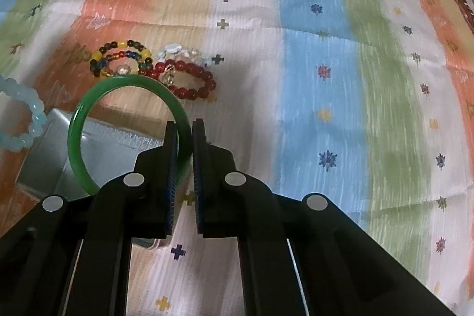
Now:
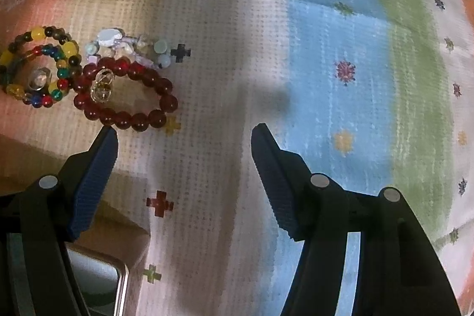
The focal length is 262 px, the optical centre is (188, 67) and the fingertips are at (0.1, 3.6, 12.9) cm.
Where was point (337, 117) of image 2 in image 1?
[318, 99]
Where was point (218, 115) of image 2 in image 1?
[240, 94]
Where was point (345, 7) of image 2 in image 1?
[323, 33]
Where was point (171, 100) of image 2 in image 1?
[212, 83]
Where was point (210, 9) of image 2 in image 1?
[236, 35]
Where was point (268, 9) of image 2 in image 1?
[271, 34]
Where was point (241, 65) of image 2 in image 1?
[254, 67]
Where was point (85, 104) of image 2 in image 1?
[156, 84]
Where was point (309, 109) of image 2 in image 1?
[298, 93]
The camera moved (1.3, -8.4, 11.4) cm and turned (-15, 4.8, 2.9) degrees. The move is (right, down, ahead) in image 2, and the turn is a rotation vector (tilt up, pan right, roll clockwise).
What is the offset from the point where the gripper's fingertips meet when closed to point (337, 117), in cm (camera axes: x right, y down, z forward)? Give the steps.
Match in image 1: (318, 99)
Lens distortion: large, but it has little effect on this depth
Without the rotation = (318, 99) rotated by (15, -4.8, -2.9) degrees = (292, 24)
Parallax in y = 24 − 117 = -93 px
Pixels from centre = 24 − 67 = -43 px
Depth = (focal length × move down − pixels from centre × move ahead) / parallax = (262 × (-8.4) − (-43) × 11.4) / (-93) = (-2200.8 − (-490.2)) / (-93) = -1710.6 / (-93) = 18.4 cm
Right of the camera ≈ 12.0 cm
Down from the camera ≈ 4.0 cm
Offset = (right, down, depth) − fingertips = (12.0, 4.0, 18.4) − (0.1, 3.6, 12.9) = (11.9, 0.4, 5.5) cm
If I closed now, would that point be between the fingertips? no
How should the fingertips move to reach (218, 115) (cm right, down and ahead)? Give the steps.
Match in image 1: (240, 94)
Lens distortion: small
Without the rotation = (240, 94) rotated by (15, -4.8, -2.9) degrees = (217, 23)
Parallax in y = 23 − 115 = -92 px
Pixels from centre = 23 − 67 = -44 px
Depth = (focal length × move down − pixels from centre × move ahead) / parallax = (262 × (-8.4) − (-44) × 11.4) / (-92) = (-2200.8 − (-501.6)) / (-92) = -1699.2 / (-92) = 18.5 cm
Right of the camera = (x − centre x) × depth / focal length = (218 − 188) × 18.5 / 262 = 2.1 cm
Down from the camera = (y − centre y) × depth / focal length = (115 − 67) × 18.5 / 262 = 3.4 cm
Offset = (right, down, depth) − fingertips = (2.1, 3.4, 18.5) − (0.1, 3.6, 12.9) = (2.0, -0.2, 5.6) cm
If I closed now, would that point be between the fingertips? no
